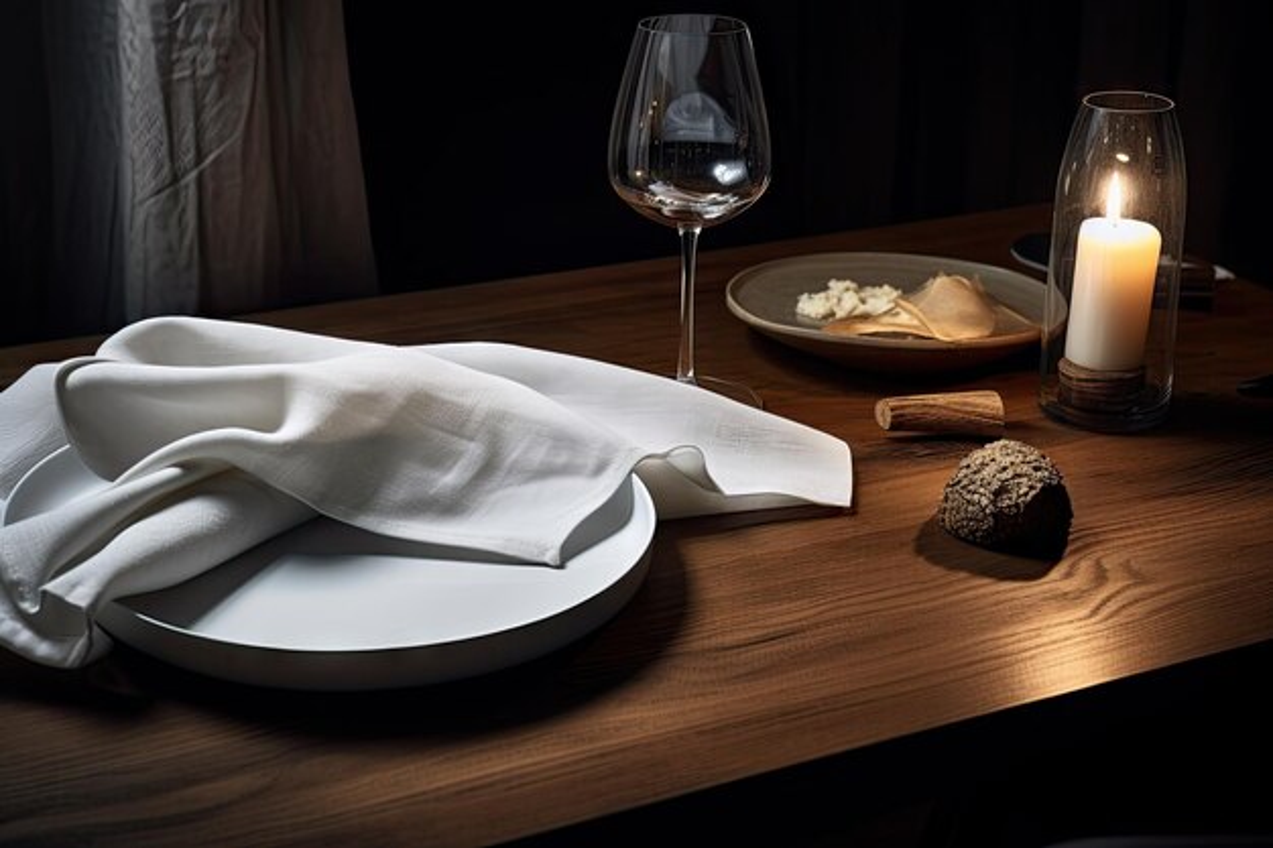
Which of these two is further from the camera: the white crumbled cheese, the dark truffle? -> the white crumbled cheese
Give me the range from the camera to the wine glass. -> 1.43 meters
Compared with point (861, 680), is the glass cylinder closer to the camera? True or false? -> false
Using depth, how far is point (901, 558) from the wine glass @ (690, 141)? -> 0.28 meters
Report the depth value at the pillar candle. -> 1.47 meters
